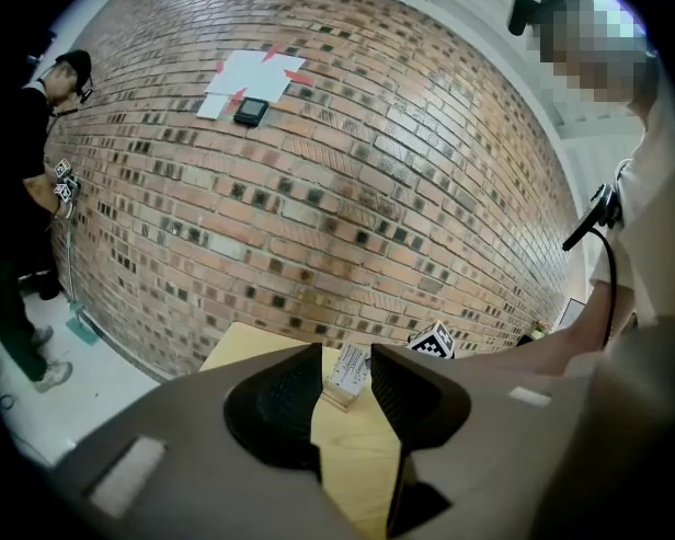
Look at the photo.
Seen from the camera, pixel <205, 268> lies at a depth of 19.0 in.
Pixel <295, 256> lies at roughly 20.0 in from the camera.
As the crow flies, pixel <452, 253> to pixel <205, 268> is 35.8 in.
